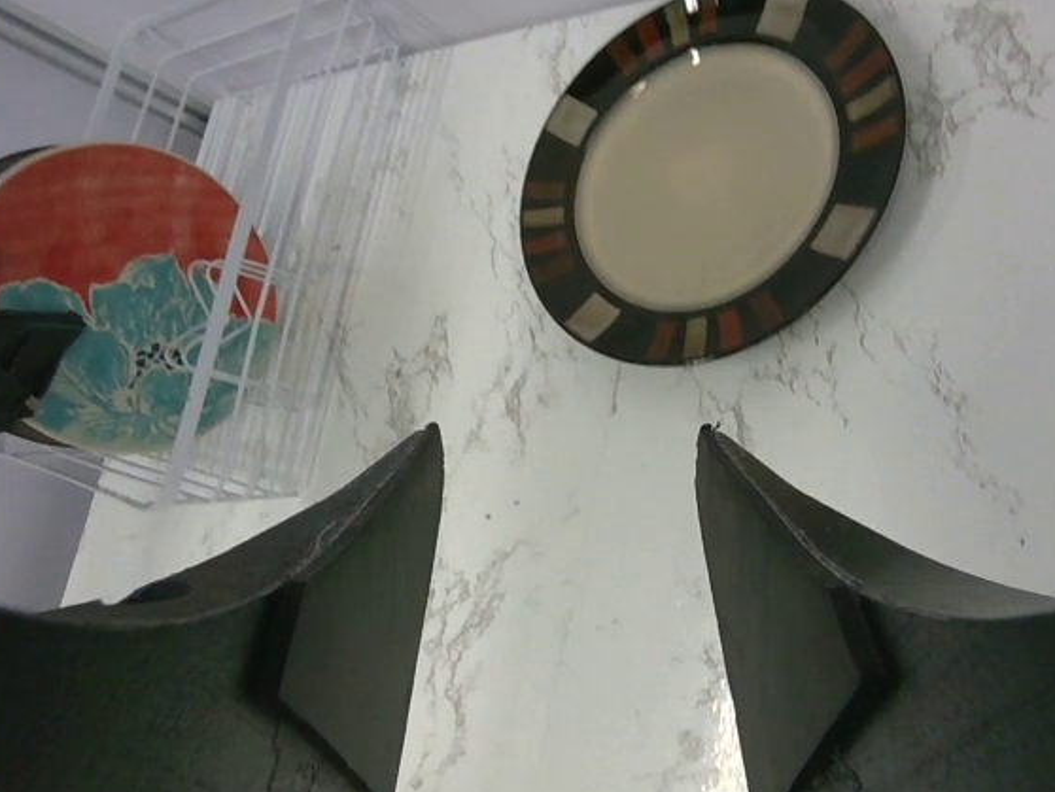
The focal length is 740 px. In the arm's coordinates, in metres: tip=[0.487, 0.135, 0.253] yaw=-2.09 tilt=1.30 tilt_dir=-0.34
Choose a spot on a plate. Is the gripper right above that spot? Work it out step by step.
Plate: at (713, 174)
Spot straight below the gripper: (850, 552)
Gap right in the image ≈ -0.040 m
Gap up in the image ≈ 0.204 m
Image right, in the arm's axes = (cos(yaw), sin(yaw)) = (cos(-2.09), sin(-2.09)) = (-0.496, -0.868)
Image up, in the arm's axes = (-sin(yaw), cos(yaw)) = (0.868, -0.496)
Move = gap right × image right + gap up × image up = -0.040 × (-0.496, -0.868) + 0.204 × (0.868, -0.496) = (0.197, -0.066) m
Goal = tip + move = (0.487, 0.135) + (0.197, -0.066) = (0.684, 0.069) m
Distance to move = √(0.197² + (-0.066)²) = 0.208 m
Lined up (within 0.02 m)? 0.208 ≥ 0.02, so no
